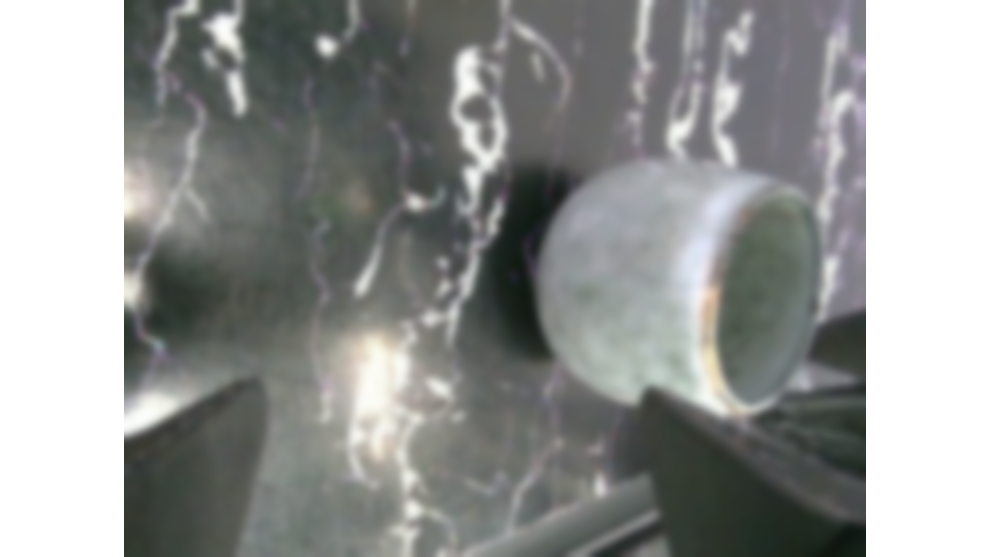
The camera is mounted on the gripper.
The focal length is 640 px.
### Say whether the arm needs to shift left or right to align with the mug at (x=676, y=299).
right

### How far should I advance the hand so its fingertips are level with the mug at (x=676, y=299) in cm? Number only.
5.3

